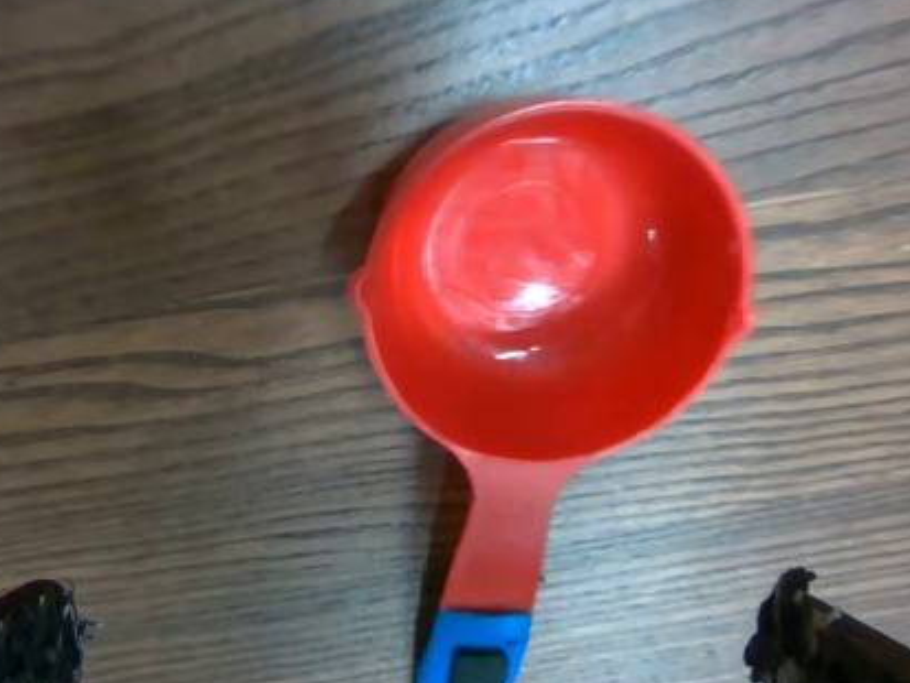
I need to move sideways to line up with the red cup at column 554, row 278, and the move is 2.5cm right.
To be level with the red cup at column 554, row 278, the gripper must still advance 6.3cm.
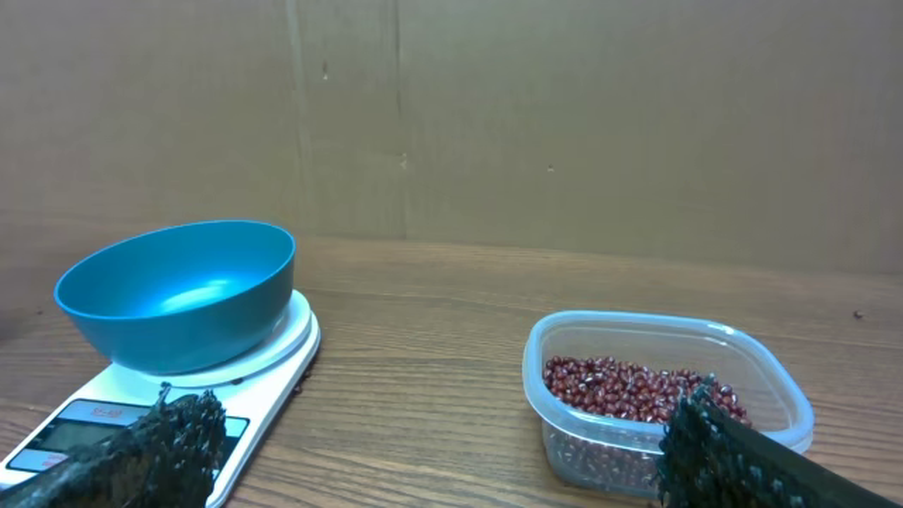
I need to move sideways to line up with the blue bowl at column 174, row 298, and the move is 25.0cm left.
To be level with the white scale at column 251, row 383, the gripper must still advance 20.1cm.
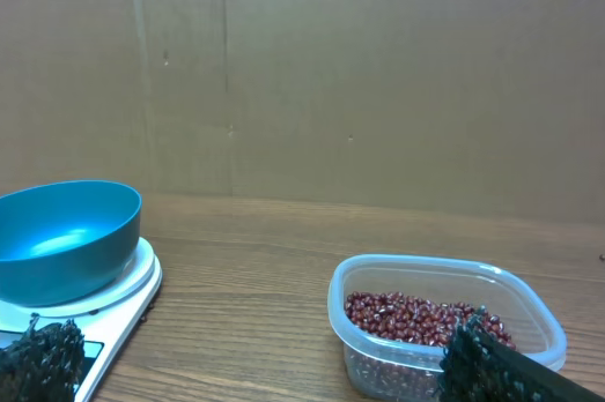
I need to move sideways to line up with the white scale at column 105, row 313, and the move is 15.0cm left.
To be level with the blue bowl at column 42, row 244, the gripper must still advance 28.5cm.
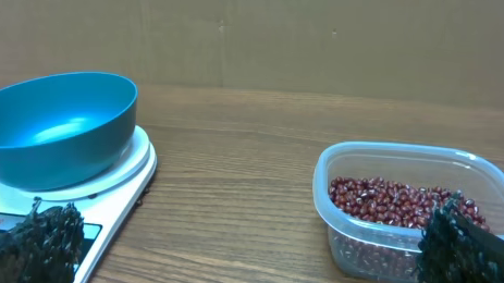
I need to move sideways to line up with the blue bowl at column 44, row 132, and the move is 25.0cm left.
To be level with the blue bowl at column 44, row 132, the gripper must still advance 28.5cm.
